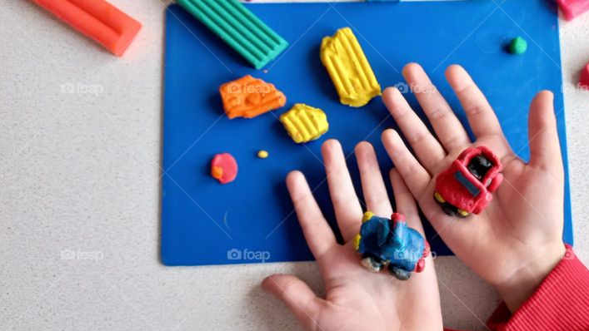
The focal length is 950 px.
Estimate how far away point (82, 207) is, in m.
0.501
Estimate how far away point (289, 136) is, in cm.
50.8
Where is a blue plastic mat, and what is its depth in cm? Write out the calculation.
Position in the image: (304, 80)
Edge pixels: (164, 176), (554, 17)
Size in the image = √((554 - 164)² + (176 - 17)²) = 421 px
True size ≈ 22.6 cm
Depth = focal length · true size / size in the image = 950 · 22.6 / 421 = 51.0 cm
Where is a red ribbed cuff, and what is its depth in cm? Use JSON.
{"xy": [558, 326], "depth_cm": 47.2}
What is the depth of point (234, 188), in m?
0.502
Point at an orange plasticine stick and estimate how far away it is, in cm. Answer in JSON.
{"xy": [74, 5], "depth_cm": 51.3}
